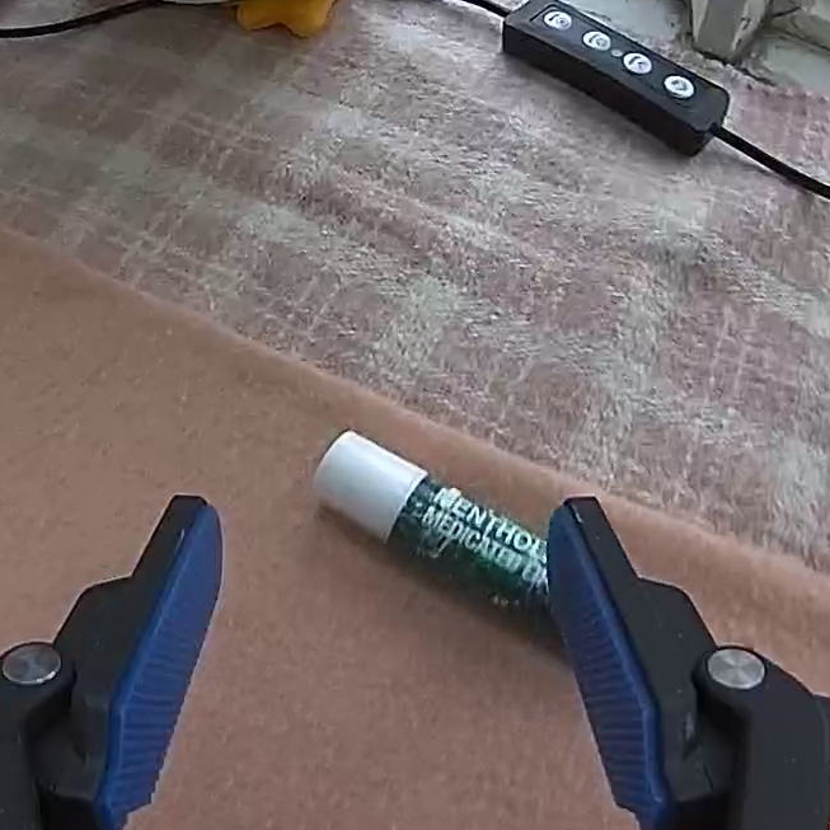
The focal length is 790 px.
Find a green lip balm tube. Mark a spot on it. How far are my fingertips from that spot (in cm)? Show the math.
Where the fingertips would meet: at (388, 530), depth ≈ 12.9 cm
Green lip balm tube: at (460, 544), depth ≈ 14.0 cm
Ahead = object depth − fingertip depth = 14.0 − 12.9 = 1.1 cm
Right of the fingertips ≈ 1.3 cm
Down from the fingertips ≈ 0.6 cm
Total distance = √(ahead² + right² + down²) = √(1.1² + 1.3² + 0.6²) = 1.8 cm
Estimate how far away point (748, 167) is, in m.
0.201
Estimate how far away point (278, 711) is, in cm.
13.9
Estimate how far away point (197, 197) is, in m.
0.205
